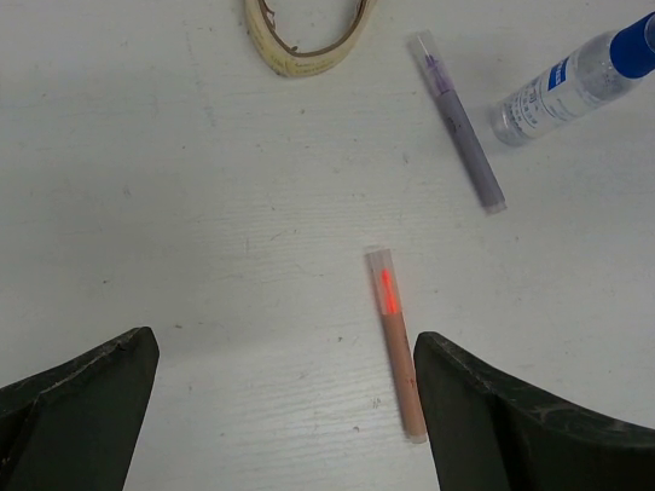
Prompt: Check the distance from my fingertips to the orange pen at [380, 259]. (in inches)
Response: Close to 6.0 inches.

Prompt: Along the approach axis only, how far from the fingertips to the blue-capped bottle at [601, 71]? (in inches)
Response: 5.4 inches ahead.

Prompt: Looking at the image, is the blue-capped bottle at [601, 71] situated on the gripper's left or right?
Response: The blue-capped bottle at [601, 71]? right.

